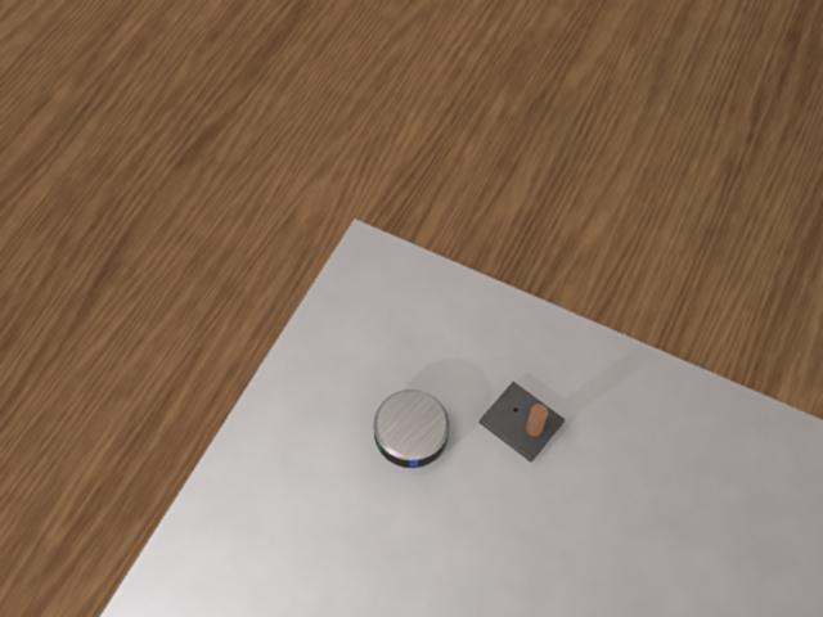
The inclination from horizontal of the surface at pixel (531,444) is 1°.
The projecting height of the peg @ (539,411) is 48 mm.
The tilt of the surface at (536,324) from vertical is 90°.
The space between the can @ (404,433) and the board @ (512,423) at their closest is 37 mm.
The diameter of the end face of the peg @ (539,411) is 19 mm.
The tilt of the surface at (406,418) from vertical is 90°.
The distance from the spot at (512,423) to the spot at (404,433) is 128 mm.
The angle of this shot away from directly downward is 29°.
